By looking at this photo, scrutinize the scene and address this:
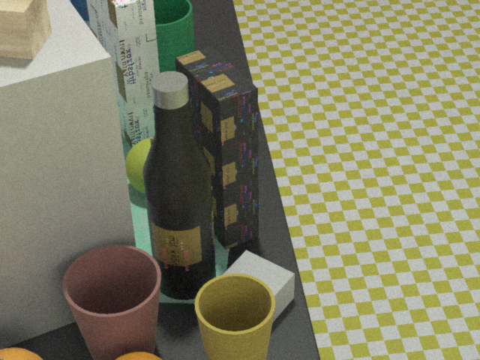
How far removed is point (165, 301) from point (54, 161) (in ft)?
0.673

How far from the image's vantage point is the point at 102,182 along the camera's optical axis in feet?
2.433

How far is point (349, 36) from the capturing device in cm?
254.9

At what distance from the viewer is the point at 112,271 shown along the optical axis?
78.8cm

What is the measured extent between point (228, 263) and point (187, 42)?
0.352 metres

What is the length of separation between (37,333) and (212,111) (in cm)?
26.0

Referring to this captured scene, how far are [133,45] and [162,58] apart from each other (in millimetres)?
177

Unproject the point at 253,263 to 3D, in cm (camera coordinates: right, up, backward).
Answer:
(1.3, -7.9, -83.2)

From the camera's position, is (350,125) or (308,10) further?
(308,10)

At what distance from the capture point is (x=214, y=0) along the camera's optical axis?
4.212 feet

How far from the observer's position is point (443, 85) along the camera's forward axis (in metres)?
2.355

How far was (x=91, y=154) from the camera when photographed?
719 mm

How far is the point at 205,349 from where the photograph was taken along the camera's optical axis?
73.6 centimetres

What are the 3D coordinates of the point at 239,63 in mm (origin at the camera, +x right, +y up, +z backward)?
(0, 153, -1157)

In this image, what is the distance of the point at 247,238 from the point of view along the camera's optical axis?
0.901 m

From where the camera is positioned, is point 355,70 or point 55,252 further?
point 355,70

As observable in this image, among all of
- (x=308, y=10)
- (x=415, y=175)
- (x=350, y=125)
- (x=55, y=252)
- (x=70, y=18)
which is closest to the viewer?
(x=70, y=18)
